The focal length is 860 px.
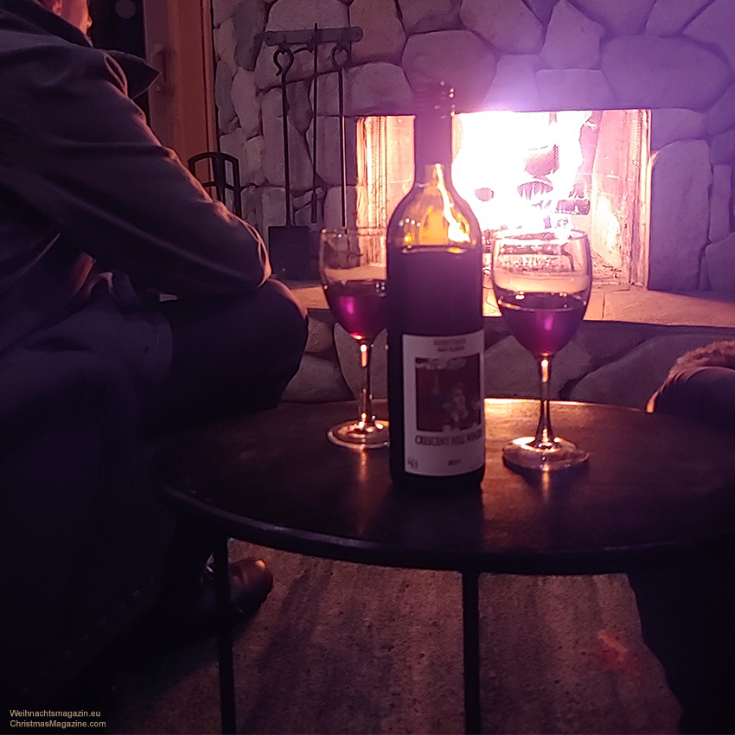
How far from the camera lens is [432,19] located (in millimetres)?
2660

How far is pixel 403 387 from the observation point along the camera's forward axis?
738mm

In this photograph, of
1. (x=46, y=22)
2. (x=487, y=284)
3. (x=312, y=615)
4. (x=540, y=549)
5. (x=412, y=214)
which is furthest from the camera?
(x=487, y=284)

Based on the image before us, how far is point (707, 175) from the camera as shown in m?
2.56

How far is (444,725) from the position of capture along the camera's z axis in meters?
1.10

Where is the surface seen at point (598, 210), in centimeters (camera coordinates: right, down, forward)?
(81, -55, 302)

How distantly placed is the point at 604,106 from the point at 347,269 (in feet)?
6.44

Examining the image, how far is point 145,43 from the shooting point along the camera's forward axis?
3.35 m

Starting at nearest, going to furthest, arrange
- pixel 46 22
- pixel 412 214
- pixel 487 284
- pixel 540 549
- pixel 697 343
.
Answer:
pixel 540 549 → pixel 412 214 → pixel 46 22 → pixel 697 343 → pixel 487 284

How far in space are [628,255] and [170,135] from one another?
6.02 feet

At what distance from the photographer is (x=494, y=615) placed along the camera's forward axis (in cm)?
138

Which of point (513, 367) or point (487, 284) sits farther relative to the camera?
point (487, 284)

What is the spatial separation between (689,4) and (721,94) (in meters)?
0.27

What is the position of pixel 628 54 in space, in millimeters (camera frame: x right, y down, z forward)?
(771, -924, 2545)

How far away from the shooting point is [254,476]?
832 millimetres

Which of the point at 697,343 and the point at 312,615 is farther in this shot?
the point at 697,343

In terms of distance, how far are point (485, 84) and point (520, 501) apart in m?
2.17

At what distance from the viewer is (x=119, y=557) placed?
45.3 inches

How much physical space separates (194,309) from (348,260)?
1.36 ft

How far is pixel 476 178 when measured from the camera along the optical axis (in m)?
2.94

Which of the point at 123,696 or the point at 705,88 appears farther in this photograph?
the point at 705,88

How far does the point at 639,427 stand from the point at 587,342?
1395 mm

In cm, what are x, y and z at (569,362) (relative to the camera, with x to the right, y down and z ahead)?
(55, -1, 237)
